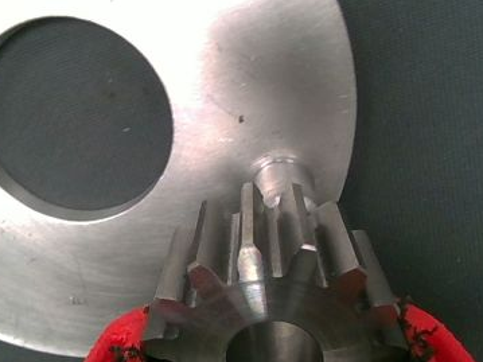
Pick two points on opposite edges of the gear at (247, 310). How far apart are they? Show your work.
True span ≈ 3.9 cm
Edge pixels: (160, 283), (399, 358)
Apparent span = √((399 − 160)² + (358 − 283)²) = 250 px
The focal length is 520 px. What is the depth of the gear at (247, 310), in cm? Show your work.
Depth = focal length × true span / apparent span = 520 × 3.9 / 250 = 8.1 cm
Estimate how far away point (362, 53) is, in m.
0.124
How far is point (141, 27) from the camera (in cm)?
11.8
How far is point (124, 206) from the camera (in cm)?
13.7
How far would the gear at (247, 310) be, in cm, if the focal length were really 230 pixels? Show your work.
Depth = focal length × true span / apparent span = 230 × 3.9 / 250 = 3.6 cm
